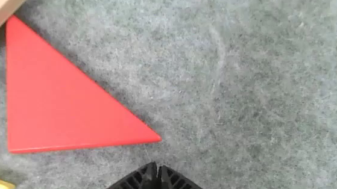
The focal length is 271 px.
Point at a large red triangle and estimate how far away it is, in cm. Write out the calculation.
Position in the image: (58, 104)
Opposite edges: (23, 152), (87, 76)
Size in pixels = sqrt((87 - 23)**2 + (152 - 76)**2) = 99 px
True size ~ 4.4 cm
Distance = focal length * true size / size in pixels = 271 * 4.4 / 99 = 12.0 cm
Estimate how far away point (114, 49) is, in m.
0.141
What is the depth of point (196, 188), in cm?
10.8
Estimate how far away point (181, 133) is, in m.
0.140
